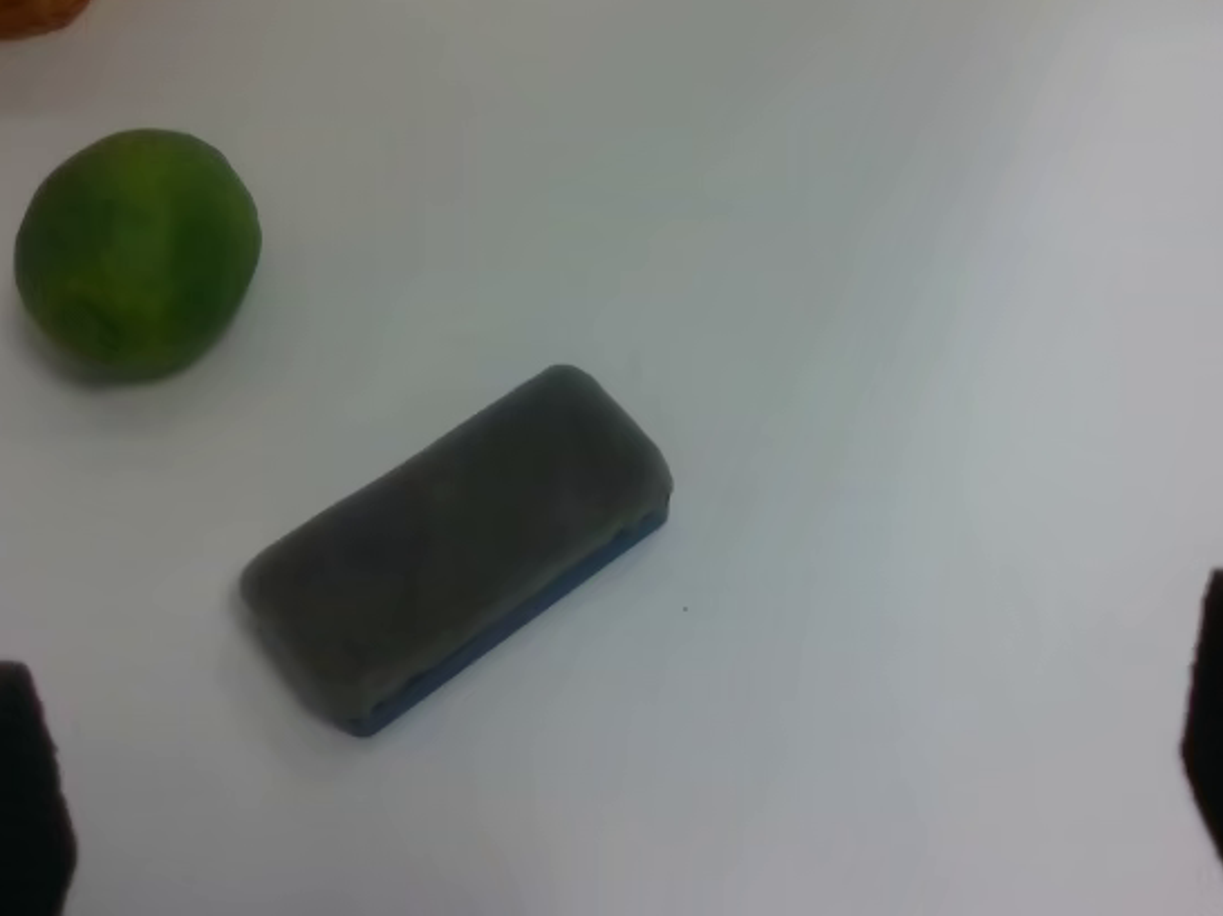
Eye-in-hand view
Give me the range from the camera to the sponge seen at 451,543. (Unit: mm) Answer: 293
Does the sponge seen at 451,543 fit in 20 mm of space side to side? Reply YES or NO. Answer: NO.
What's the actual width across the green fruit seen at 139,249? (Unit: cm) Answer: 5.6
